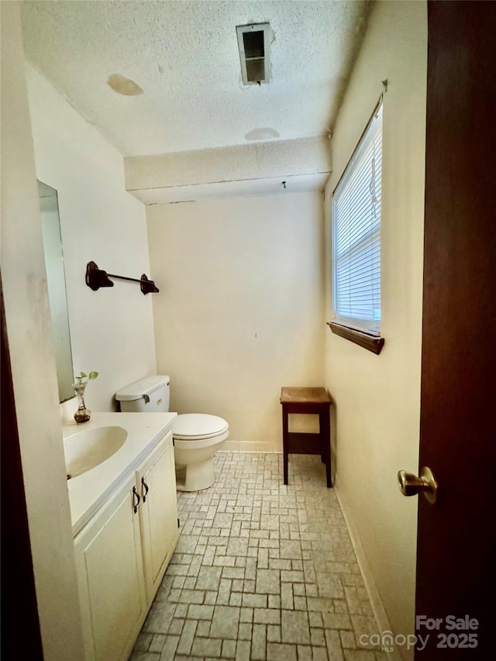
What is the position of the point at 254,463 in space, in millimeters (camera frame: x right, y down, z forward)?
(58, 1172, 2139)

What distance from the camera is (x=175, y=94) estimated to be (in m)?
1.35

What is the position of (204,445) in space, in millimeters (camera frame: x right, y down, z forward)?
(-303, 800, 1686)

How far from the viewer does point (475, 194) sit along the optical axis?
37cm

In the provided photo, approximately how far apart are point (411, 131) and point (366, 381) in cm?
93

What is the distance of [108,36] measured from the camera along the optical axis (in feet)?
3.42

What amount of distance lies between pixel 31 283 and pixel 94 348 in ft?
3.81

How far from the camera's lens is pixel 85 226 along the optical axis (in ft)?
4.80

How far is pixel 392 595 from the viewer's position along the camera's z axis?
0.91 meters

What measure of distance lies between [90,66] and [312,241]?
169cm

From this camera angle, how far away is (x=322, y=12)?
989 mm

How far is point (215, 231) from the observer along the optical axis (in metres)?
2.17

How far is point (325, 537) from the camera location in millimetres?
1407

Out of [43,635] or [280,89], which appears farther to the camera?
[280,89]

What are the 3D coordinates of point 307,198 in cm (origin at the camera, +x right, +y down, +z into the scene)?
(51, -112, 207)

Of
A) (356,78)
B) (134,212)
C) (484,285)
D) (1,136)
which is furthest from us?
(134,212)

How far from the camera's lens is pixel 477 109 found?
35 cm

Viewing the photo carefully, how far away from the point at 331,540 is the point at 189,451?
100 cm

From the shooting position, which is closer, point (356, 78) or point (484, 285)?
point (484, 285)

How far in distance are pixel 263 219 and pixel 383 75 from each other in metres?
1.28

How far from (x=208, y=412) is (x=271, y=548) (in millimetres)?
1177

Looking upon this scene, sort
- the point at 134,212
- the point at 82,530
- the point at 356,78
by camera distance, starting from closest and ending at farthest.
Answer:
the point at 82,530
the point at 356,78
the point at 134,212

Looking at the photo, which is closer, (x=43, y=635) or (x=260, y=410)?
(x=43, y=635)
